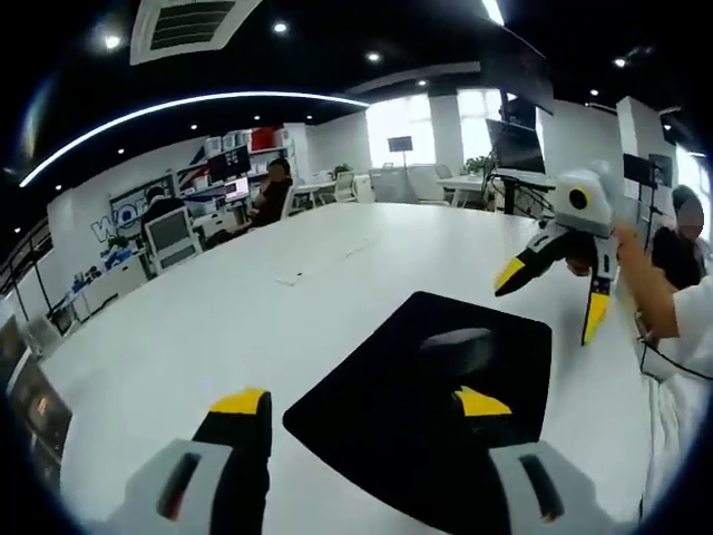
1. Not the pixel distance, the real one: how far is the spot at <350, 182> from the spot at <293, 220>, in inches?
About 119.4 inches, straight-line.
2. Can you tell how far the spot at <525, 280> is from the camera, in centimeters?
Its depth is about 20.7 centimeters.
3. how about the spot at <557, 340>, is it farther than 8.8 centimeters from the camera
yes
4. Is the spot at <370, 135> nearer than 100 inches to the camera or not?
no
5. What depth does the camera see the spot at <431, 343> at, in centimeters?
20.9 centimeters from the camera.
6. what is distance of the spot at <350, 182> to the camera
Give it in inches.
About 144.2 inches from the camera.
